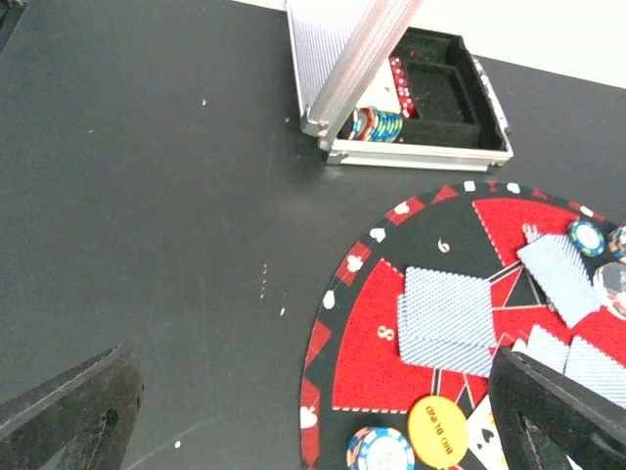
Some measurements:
**Question:** Okay, how far behind the spot at pixel 368,70 does the spot at pixel 417,230 sit?
**Answer:** Estimated 0.089 metres.

**Question:** Okay, how far behind the spot at pixel 96,231 does the spot at pixel 235,52 sit?
**Answer:** Estimated 0.129 metres.

**Question:** Okay, how far behind the spot at pixel 66,384 does the spot at pixel 454,76 sit?
**Answer:** Estimated 0.405 metres.

**Question:** quick q: the spot at pixel 586,167 under 0.22 metres from the cam?
**Answer:** no

